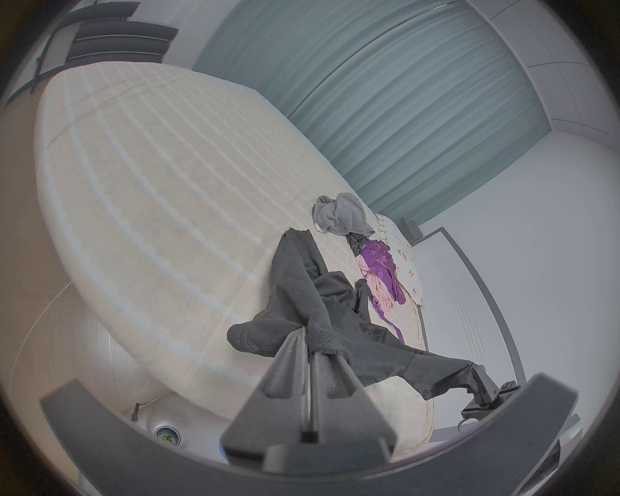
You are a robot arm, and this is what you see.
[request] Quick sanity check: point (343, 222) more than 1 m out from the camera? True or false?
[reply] False
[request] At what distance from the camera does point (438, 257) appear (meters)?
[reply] Its depth is about 1.087 m.
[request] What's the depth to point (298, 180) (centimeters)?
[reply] 61.9 cm.
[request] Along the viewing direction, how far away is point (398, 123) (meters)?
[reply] 1.155 m.
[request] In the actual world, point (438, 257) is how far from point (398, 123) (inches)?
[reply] Approximately 46.8 in.
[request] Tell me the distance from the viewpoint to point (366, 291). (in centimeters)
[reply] It's about 49.4 cm away.
